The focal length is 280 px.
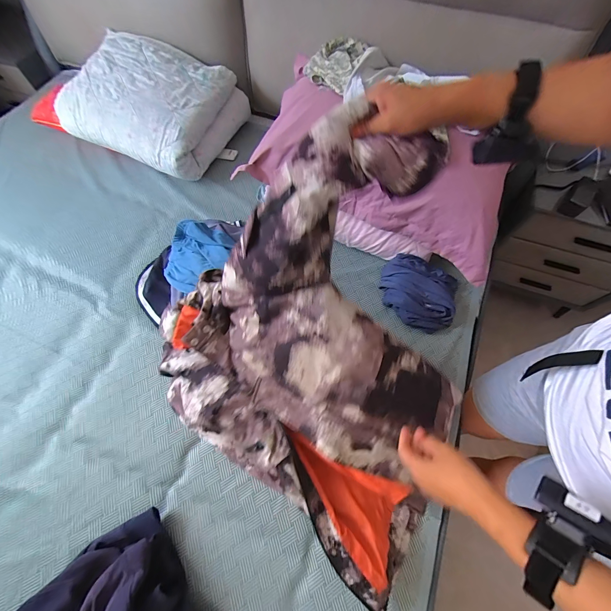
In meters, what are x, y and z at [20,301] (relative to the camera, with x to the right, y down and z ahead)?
(-0.826, -0.012, 0.823)

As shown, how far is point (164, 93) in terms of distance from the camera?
34.73 inches

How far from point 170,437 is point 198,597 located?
1.019 feet

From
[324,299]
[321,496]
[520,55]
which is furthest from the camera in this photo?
[520,55]

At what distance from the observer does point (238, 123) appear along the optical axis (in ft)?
3.482

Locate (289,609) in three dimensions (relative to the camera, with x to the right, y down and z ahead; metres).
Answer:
(-0.033, 0.610, 0.570)

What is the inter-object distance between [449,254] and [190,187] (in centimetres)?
85.7

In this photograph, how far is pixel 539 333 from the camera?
1390mm

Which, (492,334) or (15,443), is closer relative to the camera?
(15,443)

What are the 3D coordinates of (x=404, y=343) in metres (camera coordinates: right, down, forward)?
(0.274, 0.106, 0.783)

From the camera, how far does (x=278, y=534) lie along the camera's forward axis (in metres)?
0.615

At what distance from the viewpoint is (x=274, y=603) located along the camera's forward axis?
1.884ft

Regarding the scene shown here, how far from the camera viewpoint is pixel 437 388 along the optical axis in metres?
0.580

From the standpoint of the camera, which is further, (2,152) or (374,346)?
(2,152)

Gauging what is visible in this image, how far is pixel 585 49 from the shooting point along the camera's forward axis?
72.9 cm

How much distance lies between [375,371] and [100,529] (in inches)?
26.85

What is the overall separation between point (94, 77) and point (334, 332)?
108.8 cm

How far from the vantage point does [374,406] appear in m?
0.494

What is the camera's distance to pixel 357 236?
2.743 ft

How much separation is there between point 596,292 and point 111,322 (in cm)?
173.7

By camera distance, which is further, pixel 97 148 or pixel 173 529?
pixel 97 148

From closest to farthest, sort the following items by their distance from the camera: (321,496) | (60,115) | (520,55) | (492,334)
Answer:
(321,496) → (520,55) → (60,115) → (492,334)

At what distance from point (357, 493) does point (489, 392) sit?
0.345 meters
